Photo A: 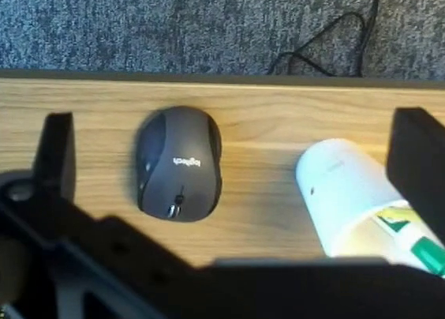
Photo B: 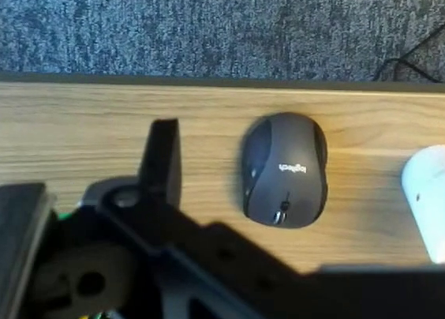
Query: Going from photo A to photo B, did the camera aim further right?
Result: No.
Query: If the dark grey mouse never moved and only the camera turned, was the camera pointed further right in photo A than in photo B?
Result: Yes.
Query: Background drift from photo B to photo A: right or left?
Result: Left.
